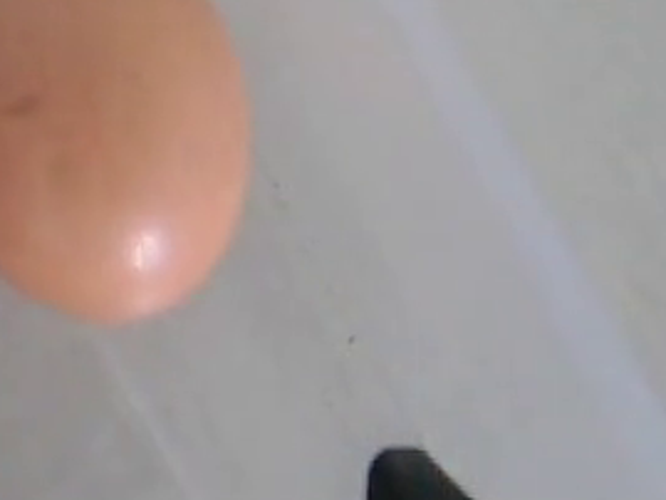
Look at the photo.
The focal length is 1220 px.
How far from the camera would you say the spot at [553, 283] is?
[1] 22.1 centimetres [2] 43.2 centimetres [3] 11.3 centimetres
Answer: 1
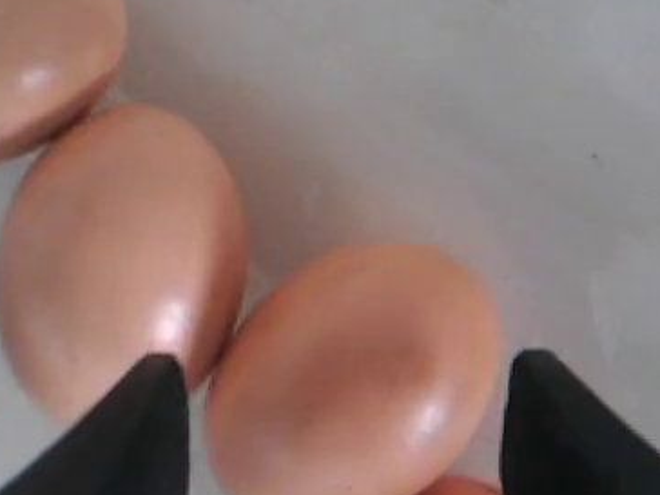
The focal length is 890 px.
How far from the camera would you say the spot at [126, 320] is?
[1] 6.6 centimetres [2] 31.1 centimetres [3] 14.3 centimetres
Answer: 3
